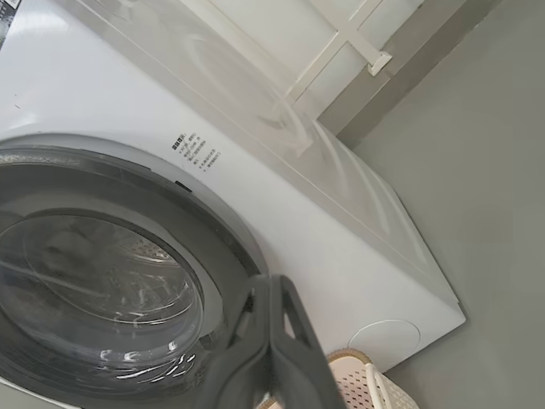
Please tell me the depth of the surface at (46,123) as seen from the camera. -> About 0.397 meters
Please tell me the depth of the surface at (411,56) as seen from the camera. -> About 1.109 meters
Please tell me the depth of the surface at (396,224) as seen from the camera. -> About 0.628 meters
Please tell me the depth of the surface at (62,284) as seen from the camera. -> About 0.536 meters
Please tell me the depth of the surface at (58,365) as seen from the camera. -> About 0.564 meters
